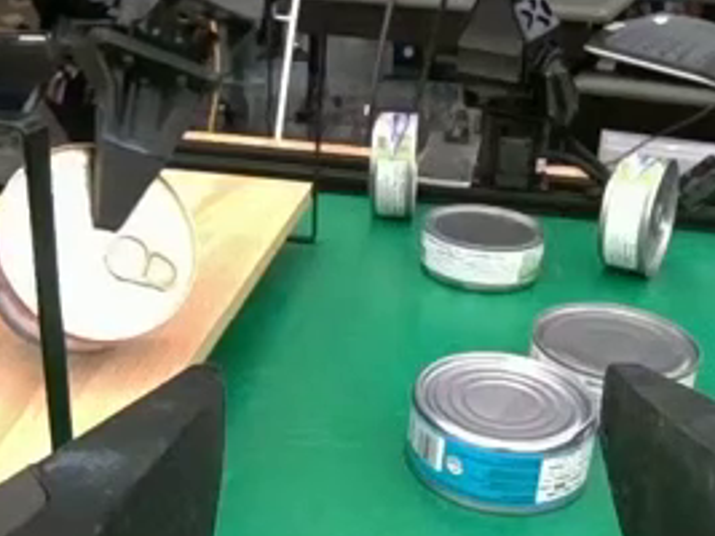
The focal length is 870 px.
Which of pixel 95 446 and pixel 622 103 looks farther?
pixel 622 103

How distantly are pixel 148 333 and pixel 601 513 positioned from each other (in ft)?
0.697

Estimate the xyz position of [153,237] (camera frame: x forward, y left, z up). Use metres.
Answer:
(0.379, 0.090, 0.014)

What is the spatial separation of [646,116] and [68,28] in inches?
26.77

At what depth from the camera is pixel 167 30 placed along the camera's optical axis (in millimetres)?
363

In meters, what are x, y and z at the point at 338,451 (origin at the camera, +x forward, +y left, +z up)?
(0.397, 0.009, -0.083)

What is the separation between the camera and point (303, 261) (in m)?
0.607

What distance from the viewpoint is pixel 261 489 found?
0.367 m

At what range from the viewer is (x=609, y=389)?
10.5 cm

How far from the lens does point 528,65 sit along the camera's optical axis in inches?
27.18

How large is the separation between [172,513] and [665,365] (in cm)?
38.7

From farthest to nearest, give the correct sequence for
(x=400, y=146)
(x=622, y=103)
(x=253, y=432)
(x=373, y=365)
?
(x=622, y=103) > (x=400, y=146) > (x=373, y=365) > (x=253, y=432)

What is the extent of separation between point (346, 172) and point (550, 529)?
1.543 ft

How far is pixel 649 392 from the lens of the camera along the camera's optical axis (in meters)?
0.096

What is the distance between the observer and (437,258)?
582mm

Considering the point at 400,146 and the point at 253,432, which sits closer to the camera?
the point at 253,432

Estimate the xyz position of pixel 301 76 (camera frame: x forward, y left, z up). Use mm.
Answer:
(1118, 74, 248)

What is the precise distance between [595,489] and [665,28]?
803 mm

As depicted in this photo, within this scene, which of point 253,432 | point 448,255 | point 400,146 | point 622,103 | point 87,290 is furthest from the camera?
point 622,103

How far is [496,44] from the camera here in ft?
2.248

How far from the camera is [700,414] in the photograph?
0.090 metres

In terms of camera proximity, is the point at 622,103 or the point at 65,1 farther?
the point at 622,103

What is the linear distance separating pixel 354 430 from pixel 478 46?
0.392 m
